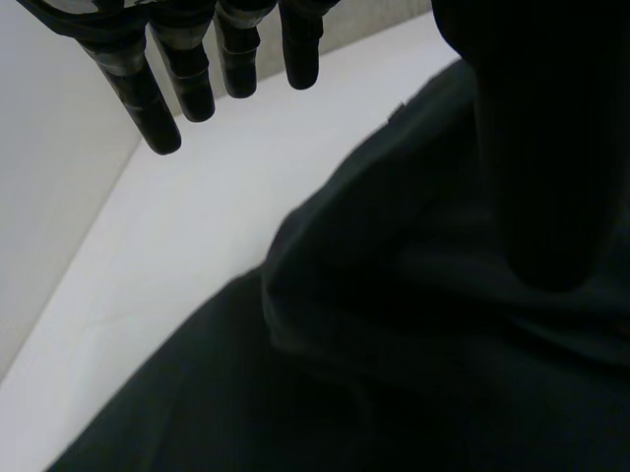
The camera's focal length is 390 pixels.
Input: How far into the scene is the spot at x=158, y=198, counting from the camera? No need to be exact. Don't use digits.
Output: forty-seven centimetres
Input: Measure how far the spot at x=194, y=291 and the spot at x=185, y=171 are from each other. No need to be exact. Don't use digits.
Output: twenty-five centimetres
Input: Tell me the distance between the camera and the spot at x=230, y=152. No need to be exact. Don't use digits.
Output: fifty centimetres
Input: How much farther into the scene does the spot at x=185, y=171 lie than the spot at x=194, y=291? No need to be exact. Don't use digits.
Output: twenty centimetres
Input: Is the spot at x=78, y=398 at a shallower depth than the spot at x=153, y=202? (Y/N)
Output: Y
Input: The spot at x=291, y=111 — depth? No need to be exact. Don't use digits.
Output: fifty-four centimetres
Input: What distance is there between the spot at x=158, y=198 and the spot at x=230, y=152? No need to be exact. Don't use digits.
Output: eleven centimetres
